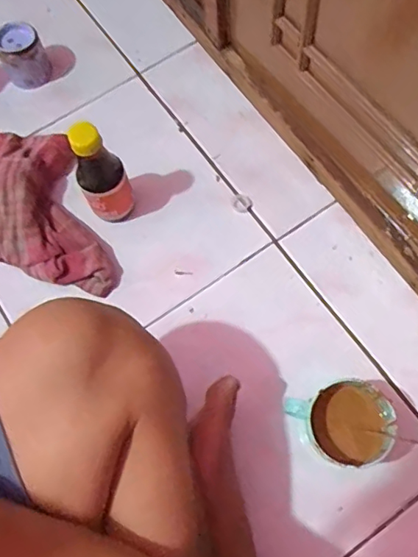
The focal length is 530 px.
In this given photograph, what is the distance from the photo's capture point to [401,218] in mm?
593

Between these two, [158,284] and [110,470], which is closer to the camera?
[110,470]

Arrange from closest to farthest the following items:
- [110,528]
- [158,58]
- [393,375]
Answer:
1. [110,528]
2. [393,375]
3. [158,58]

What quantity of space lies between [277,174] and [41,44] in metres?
0.393

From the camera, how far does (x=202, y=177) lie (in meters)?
0.667

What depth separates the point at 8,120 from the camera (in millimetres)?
883

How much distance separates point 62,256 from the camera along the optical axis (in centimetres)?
61.6

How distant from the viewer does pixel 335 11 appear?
20.31 inches

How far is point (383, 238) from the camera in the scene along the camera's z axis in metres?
0.590

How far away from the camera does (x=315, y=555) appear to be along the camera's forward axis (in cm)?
50.9

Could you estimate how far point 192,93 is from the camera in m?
0.717

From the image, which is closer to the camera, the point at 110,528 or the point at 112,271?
the point at 110,528

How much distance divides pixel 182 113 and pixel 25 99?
27.4 cm

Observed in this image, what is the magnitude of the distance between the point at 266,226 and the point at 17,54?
442mm

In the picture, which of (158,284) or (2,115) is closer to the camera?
(158,284)

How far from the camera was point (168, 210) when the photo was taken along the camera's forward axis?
65.9 cm

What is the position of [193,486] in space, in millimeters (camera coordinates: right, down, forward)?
(-12, 168, 431)

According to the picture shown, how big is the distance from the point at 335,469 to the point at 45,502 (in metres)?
0.299

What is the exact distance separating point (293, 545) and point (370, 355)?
207 millimetres

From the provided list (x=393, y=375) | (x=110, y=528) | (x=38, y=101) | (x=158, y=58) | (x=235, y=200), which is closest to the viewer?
(x=110, y=528)

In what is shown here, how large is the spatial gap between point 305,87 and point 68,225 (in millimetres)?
315

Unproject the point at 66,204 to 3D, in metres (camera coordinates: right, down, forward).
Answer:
(-0.179, -0.094, 0.677)

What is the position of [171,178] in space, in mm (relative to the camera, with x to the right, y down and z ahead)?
(-48, -129, 691)
